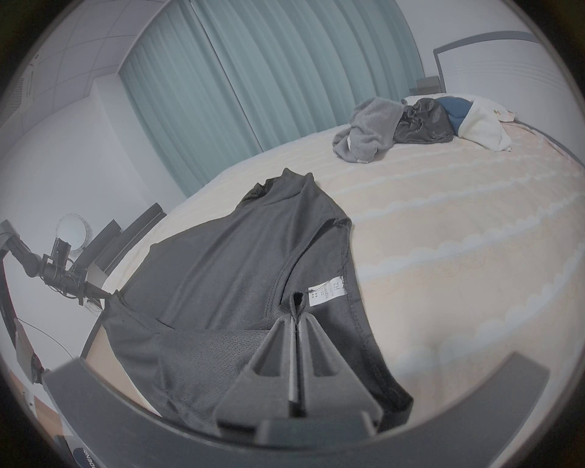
What's the front-to-back distance from the spot at pixel [371, 368] to the spot at pixel [150, 181], relative to the camera in centimetres? 166.0 cm
Can you tell how far the spot at pixel [253, 92] is from the camera in centimetres? 114.8 cm
What distance separates the spot at pixel [413, 336] from the camera in centimetres? 7.4 cm
Camera distance of the spot at pixel [202, 115] in centimetres? 137.0 cm
